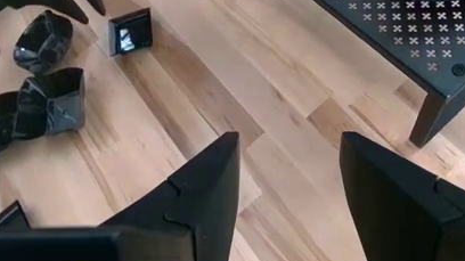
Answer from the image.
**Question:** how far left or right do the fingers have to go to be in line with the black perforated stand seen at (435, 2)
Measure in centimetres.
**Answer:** 13 right

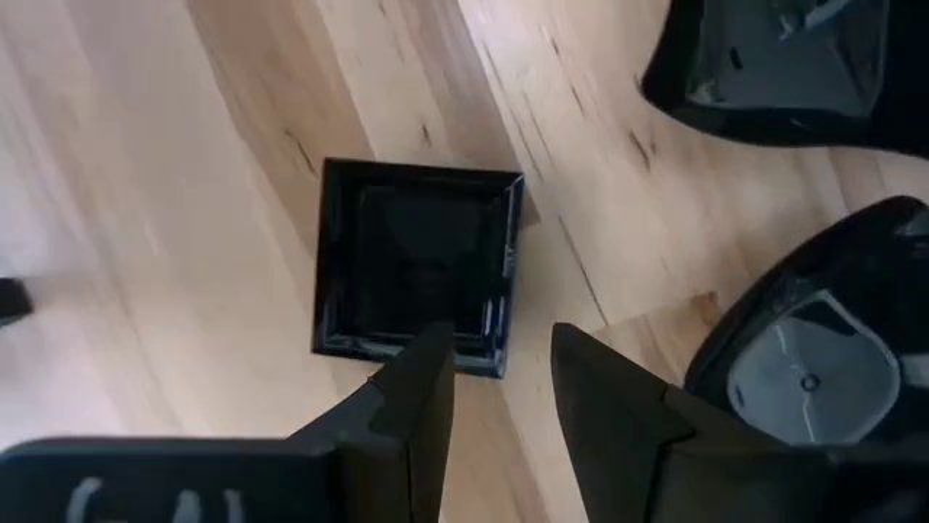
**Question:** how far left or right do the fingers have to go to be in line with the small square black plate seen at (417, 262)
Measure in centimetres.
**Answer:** 3 left

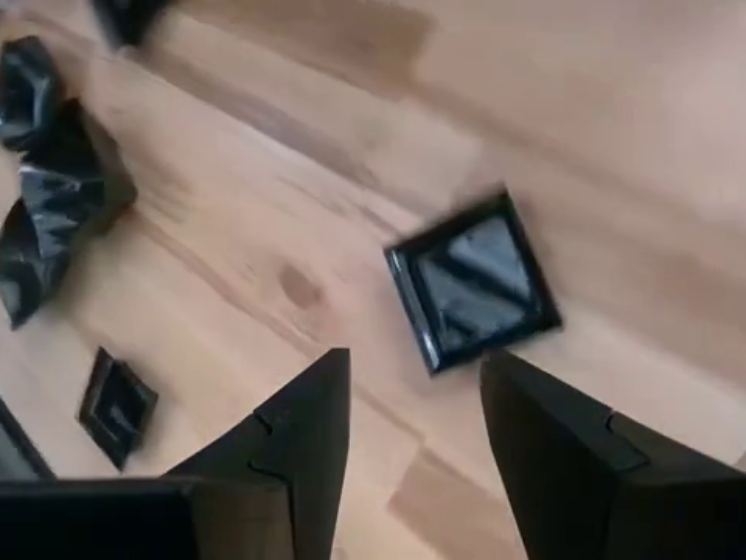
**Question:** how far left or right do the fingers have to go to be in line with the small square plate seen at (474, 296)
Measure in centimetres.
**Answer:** 3 right

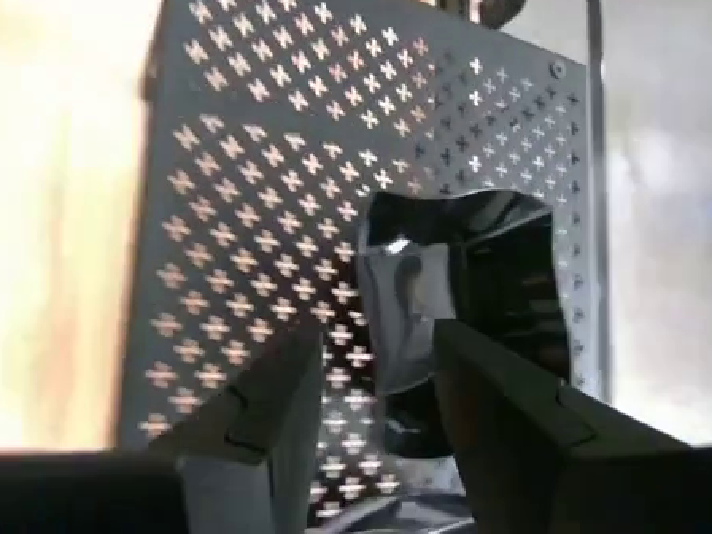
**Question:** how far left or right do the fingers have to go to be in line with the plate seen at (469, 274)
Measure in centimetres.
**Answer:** 5 right

